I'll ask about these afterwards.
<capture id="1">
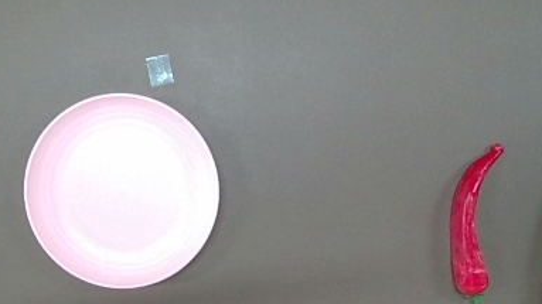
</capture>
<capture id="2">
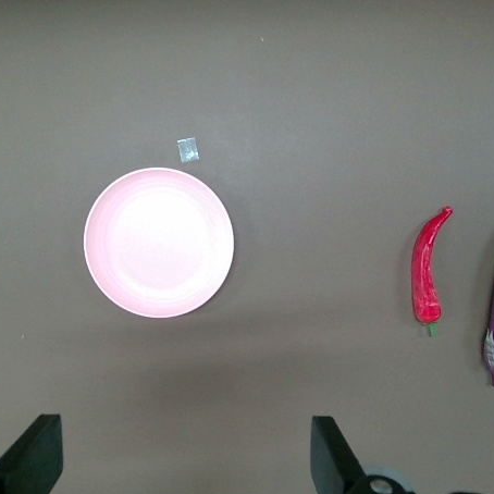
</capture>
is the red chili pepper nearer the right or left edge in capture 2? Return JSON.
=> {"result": "right"}
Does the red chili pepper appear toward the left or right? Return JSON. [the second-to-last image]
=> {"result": "right"}
